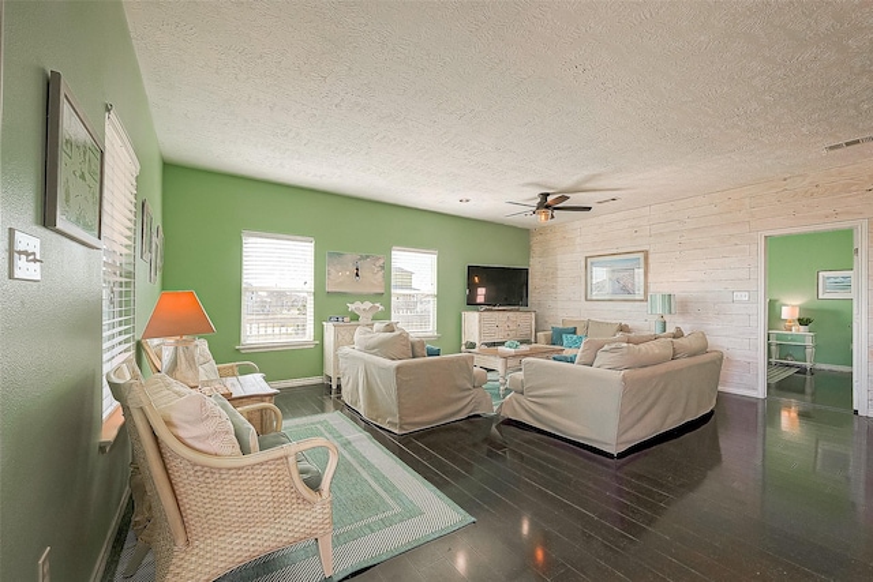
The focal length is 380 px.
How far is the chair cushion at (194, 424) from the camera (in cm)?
146.8
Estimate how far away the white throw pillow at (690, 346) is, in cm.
381.2
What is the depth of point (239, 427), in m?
1.73
